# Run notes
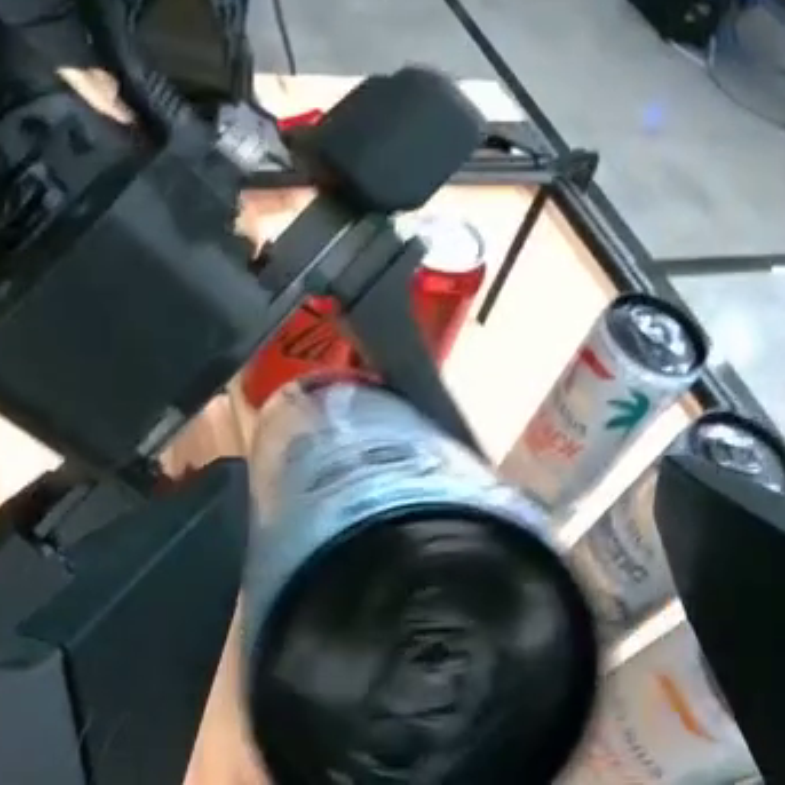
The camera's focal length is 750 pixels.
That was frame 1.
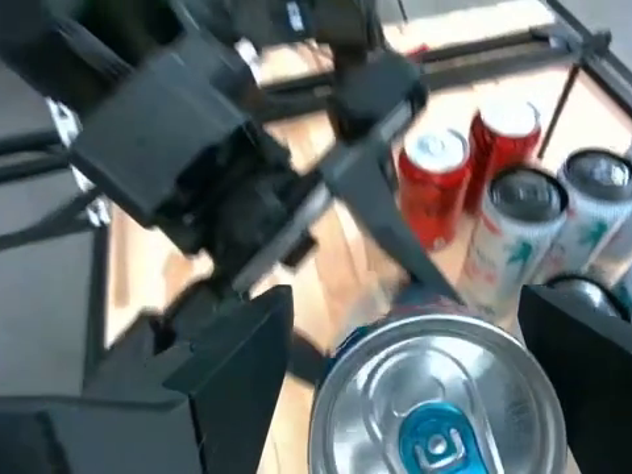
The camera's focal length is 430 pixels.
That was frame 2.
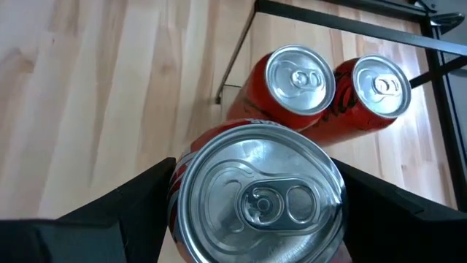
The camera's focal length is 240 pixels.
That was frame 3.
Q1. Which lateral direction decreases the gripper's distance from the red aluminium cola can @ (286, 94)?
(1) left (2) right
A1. 2

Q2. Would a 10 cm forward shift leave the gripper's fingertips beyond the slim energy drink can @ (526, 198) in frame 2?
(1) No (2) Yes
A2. 1

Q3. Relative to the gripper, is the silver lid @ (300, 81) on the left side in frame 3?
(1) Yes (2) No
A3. 2

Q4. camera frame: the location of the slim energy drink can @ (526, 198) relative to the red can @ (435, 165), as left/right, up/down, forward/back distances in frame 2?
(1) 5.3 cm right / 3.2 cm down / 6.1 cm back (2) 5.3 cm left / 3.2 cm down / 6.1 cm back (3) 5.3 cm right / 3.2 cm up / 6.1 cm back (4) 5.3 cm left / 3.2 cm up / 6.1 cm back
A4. 1

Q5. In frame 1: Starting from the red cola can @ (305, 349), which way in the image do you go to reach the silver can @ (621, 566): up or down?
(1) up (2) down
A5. 2

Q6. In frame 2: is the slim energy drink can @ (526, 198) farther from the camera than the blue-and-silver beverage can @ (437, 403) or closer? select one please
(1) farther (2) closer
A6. 1

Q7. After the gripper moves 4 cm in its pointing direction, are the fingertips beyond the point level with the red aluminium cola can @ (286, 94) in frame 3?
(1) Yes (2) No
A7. 2

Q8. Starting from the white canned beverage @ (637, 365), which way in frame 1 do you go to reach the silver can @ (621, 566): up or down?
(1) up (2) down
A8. 2

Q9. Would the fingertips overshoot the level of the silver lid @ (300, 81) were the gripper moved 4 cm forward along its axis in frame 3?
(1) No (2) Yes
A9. 1

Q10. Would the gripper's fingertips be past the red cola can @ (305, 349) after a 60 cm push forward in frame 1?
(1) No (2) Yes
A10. 2

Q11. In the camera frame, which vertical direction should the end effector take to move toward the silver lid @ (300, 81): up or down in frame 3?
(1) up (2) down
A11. 1

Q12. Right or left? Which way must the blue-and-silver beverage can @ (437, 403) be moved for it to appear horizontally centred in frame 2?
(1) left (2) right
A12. 1

